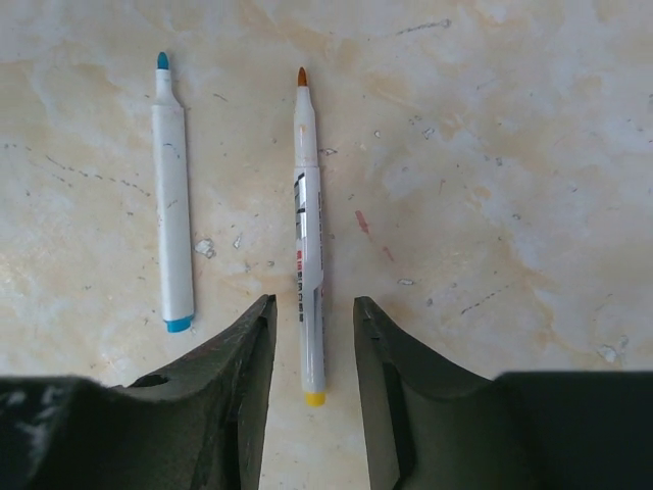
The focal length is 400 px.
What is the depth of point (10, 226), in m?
0.179
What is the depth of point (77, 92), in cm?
16.3
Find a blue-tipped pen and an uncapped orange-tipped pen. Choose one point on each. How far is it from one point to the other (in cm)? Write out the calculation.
Blue-tipped pen: pixel (171, 204), depth ≈ 15.9 cm
Uncapped orange-tipped pen: pixel (307, 225), depth ≈ 15.3 cm
Difference across the image ≈ 5.5 cm
Depth difference = 15.9 - 15.3 = 0.6 cm
Distance = √(difference across the image² + depth difference²) = √(5.5² + 0.6²) = 5.5 cm
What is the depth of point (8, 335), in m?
0.192
